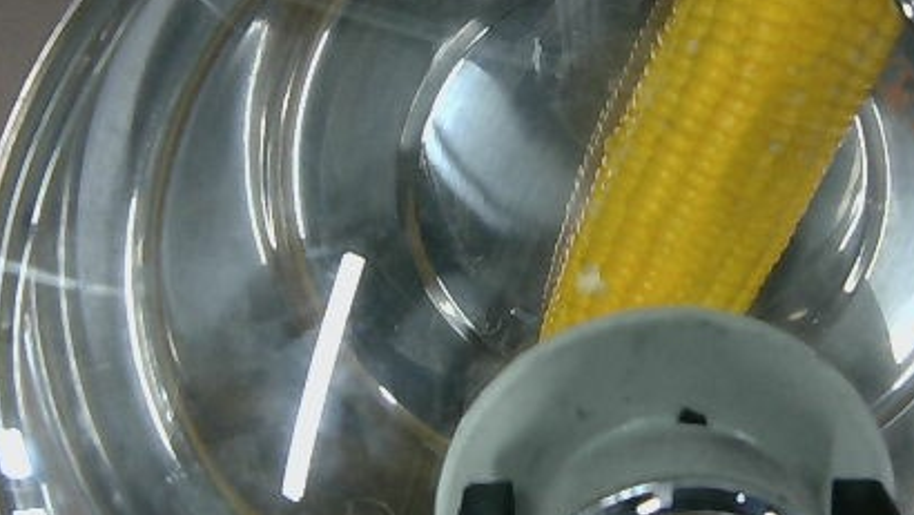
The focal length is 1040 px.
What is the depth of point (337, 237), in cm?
27.8
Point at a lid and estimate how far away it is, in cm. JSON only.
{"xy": [306, 121], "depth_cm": 26.2}
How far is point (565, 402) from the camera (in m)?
0.16
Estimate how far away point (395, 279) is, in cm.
29.1
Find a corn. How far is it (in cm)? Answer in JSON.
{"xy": [772, 47], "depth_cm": 21.6}
